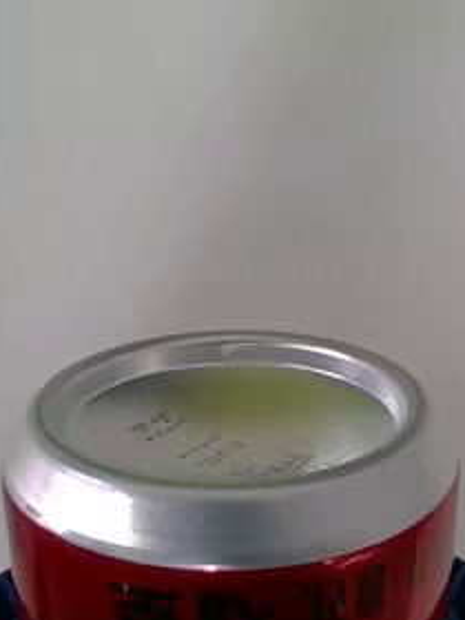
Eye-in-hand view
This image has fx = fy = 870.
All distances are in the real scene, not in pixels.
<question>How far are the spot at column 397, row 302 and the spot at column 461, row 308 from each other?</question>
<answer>That's roughly 1.7 cm.</answer>
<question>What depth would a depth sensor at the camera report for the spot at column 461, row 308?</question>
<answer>23.2 cm.</answer>
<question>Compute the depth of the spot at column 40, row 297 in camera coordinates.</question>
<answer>The spot at column 40, row 297 sits about 23.2 cm away.</answer>
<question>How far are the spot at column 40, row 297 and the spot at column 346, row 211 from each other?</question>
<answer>About 8.5 cm apart.</answer>
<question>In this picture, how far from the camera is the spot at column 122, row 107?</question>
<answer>Looks like 23.7 cm.</answer>
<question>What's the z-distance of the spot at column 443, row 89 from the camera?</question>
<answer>23.8 cm or so.</answer>
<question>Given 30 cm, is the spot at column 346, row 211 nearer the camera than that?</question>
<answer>yes</answer>
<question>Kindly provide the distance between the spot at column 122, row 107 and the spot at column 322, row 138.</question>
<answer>roughly 5.5 cm</answer>
